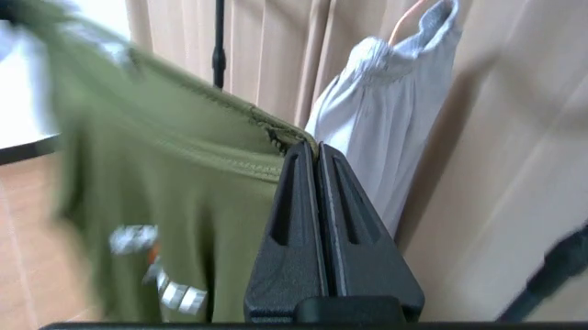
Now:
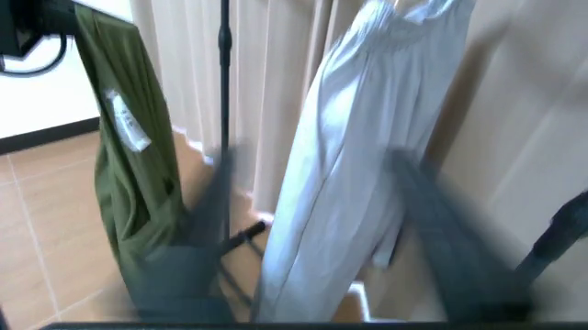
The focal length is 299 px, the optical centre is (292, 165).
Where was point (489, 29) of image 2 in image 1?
[479, 59]
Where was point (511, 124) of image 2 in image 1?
[502, 151]
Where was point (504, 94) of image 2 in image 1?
[495, 122]
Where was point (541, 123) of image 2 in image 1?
[532, 152]
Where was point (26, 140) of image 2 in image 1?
[16, 153]
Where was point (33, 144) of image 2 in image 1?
[23, 156]
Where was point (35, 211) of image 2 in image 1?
[20, 226]
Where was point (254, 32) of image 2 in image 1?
[249, 52]
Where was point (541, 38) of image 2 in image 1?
[530, 70]
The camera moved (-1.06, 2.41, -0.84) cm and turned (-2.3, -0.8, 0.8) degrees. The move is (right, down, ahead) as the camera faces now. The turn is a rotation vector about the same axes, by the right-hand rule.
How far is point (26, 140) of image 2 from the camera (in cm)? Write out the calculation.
Match in image 1: (16, 153)
Lens distortion: small
With the camera's turn undone = (16, 153) rotated by (2.3, 0.8, -0.8) degrees = (23, 145)
Parallax in y = 145 − 140 = 5 px, too small to triangulate
Depth by eye ≈ 159.2 cm
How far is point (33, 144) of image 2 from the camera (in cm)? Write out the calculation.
Match in image 1: (23, 156)
Lens distortion: small
With the camera's turn undone = (23, 156) rotated by (2.3, 0.8, -0.8) degrees = (30, 148)
Parallax in y = 148 − 144 = 4 px, too small to triangulate
Depth by eye ≈ 159.4 cm
